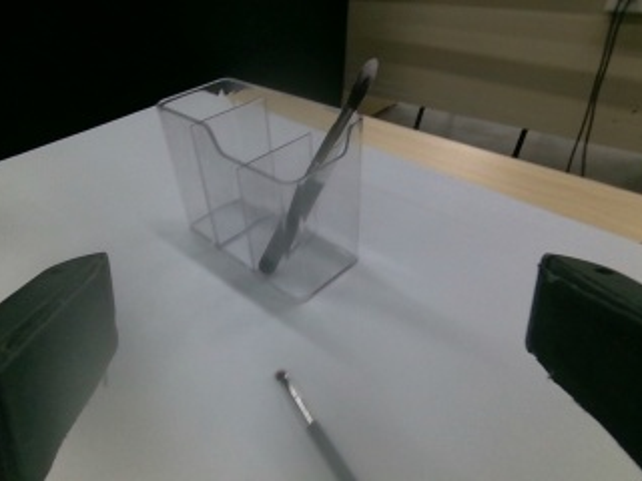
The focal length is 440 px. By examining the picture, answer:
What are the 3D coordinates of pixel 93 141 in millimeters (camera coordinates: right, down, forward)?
(-263, -115, 480)

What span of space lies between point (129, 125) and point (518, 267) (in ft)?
1.490

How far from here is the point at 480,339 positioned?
24.1 centimetres

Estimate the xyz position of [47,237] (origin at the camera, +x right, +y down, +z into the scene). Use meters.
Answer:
(-0.221, -0.002, 0.332)

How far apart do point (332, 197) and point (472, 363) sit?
11.3 centimetres

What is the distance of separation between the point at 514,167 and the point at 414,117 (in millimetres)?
1795

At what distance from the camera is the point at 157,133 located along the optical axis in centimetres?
48.6

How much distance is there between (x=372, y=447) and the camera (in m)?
0.195

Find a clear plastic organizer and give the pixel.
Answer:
(233, 181)

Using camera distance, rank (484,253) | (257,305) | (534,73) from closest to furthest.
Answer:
(257,305) → (484,253) → (534,73)

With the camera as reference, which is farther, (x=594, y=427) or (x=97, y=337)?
(x=594, y=427)

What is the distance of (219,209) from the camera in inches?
10.87

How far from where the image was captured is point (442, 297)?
26.6 centimetres

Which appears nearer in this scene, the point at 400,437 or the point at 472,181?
the point at 400,437

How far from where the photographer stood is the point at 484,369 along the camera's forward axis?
0.226m

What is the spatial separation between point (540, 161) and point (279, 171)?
1.712 meters

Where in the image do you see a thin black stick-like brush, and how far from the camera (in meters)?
(313, 421), 0.205 meters

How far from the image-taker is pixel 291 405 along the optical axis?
212 millimetres

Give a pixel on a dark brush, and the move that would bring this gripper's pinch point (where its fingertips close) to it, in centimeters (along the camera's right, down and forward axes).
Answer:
[313, 185], offset (-0.3, -3.5, 11.2)

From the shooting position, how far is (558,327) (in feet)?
0.273
